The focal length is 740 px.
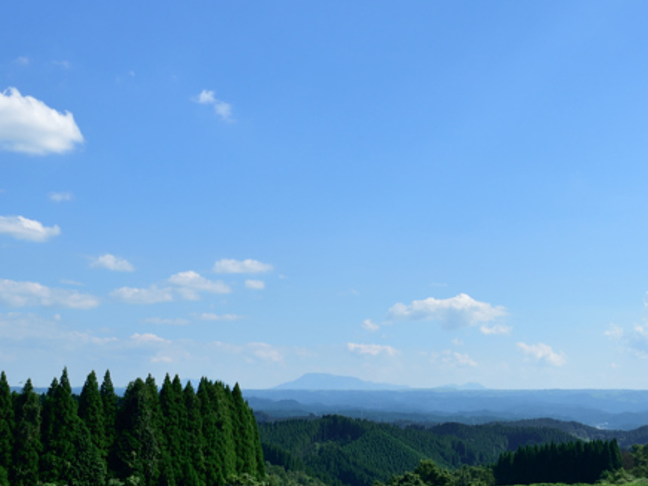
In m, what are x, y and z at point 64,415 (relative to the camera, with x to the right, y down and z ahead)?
(-14.66, 9.60, 42.84)

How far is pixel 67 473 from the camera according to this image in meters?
42.4

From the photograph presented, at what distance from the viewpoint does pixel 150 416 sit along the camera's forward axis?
4619 centimetres

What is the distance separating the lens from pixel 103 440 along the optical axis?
4442cm

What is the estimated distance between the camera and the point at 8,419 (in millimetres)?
41903

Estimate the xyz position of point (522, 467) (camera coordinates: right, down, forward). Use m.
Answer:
(21.52, 23.99, 81.77)

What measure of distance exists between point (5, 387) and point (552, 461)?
57.9m

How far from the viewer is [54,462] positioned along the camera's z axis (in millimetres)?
42117

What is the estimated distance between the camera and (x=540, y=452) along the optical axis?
267 ft

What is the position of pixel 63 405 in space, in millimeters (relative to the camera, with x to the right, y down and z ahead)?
(-14768, 9030, 42852)

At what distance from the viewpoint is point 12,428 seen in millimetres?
42073

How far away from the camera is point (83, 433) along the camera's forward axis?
142 ft

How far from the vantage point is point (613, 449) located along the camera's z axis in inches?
3031
